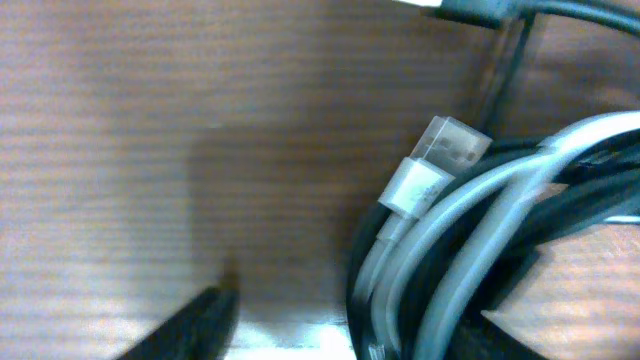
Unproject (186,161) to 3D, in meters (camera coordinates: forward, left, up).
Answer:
(0.092, 0.039, 0.006)

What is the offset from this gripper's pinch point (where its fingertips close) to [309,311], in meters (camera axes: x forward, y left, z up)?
(0.003, 0.003, -0.006)

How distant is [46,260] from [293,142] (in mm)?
84

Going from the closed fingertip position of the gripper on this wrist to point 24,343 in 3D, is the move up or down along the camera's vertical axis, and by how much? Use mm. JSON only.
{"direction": "down", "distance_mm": 18}

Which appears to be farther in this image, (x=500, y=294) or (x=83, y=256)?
(x=83, y=256)

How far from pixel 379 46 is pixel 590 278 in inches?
3.60

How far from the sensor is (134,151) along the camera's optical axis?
9.2 cm

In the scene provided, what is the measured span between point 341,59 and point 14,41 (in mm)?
90

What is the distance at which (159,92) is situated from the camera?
9.0 centimetres

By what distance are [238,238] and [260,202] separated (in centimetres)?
1.3

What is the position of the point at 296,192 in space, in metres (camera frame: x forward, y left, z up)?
(0.093, 0.008, -0.003)

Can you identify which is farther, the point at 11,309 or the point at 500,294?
the point at 11,309

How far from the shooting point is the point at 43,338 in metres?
0.101

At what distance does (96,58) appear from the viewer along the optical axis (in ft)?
0.291

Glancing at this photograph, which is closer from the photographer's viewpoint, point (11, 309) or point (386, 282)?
point (386, 282)

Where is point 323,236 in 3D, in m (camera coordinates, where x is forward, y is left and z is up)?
(0.095, 0.000, -0.016)

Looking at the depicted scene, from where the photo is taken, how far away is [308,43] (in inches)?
3.43

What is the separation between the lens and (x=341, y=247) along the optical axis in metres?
0.095

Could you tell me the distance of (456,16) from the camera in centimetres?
8.5

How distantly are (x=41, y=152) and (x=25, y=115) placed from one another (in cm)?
1.1

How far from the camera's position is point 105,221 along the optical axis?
0.095 metres

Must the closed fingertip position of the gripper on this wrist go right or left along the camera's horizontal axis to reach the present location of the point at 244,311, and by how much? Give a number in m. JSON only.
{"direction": "left", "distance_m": 0.023}

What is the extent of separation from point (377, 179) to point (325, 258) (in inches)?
1.09

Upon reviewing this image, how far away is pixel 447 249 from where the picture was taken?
7.1cm

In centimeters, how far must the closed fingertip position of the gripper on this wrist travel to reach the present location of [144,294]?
5.4
